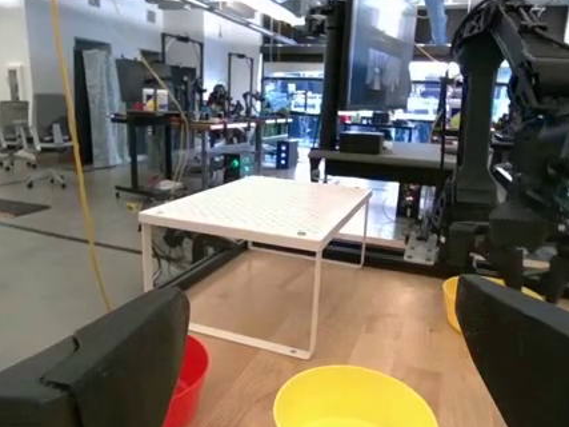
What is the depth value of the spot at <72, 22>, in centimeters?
480.8 cm or so.
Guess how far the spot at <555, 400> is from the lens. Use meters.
That's 0.075 m.
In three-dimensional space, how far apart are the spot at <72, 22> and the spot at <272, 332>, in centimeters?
Straight line: 542.2 cm.
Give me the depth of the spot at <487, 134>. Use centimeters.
The spot at <487, 134> sits about 66.8 cm away.
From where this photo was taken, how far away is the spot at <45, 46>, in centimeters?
I'd say 516.0 cm.
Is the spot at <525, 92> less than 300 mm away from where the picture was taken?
no
